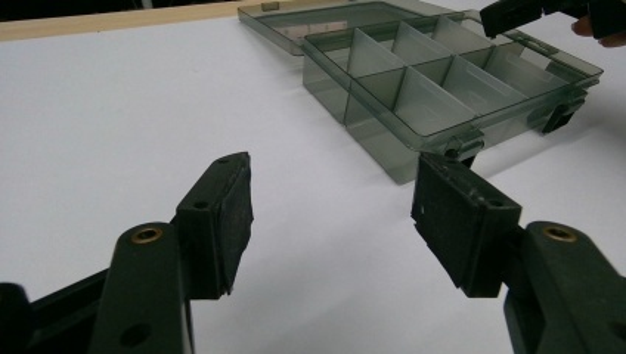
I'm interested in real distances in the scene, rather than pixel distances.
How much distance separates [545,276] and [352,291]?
0.102 m

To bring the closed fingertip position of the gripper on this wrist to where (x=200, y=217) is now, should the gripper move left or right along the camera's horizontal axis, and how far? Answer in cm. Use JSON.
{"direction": "left", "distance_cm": 2.9}

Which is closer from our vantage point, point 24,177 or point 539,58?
point 24,177

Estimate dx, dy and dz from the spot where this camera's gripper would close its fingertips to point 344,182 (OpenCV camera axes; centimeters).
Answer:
(1.5, 0.8, 9.2)

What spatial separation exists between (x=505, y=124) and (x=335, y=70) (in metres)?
0.122

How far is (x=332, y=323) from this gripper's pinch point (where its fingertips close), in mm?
77

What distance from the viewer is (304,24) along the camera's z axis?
0.343 metres

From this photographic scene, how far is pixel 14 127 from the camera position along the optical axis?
205 mm

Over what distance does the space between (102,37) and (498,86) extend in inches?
13.34

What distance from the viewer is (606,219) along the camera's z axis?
0.199 meters

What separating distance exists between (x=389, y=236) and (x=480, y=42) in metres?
0.203

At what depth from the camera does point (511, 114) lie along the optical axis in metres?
0.202

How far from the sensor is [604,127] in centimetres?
27.0

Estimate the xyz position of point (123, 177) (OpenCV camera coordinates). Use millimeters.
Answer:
(-110, 0, 186)

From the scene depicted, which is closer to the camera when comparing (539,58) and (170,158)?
(170,158)

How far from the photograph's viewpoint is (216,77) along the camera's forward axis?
267 millimetres

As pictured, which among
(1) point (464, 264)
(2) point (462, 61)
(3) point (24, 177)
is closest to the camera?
(1) point (464, 264)

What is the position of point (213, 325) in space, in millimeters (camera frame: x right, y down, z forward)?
(-43, 63, 136)

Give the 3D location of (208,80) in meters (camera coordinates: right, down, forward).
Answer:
(-0.085, -0.080, 0.263)

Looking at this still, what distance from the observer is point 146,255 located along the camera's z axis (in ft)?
0.210

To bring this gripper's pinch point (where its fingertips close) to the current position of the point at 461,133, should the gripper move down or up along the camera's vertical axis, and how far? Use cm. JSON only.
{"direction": "up", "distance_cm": 2.0}

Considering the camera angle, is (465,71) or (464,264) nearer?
(464,264)

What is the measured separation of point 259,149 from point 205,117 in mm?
51

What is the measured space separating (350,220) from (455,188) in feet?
0.328

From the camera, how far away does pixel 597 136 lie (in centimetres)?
26.0

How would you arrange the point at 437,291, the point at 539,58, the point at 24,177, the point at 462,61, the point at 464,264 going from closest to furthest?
the point at 464,264
the point at 437,291
the point at 24,177
the point at 462,61
the point at 539,58

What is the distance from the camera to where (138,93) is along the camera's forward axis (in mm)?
241
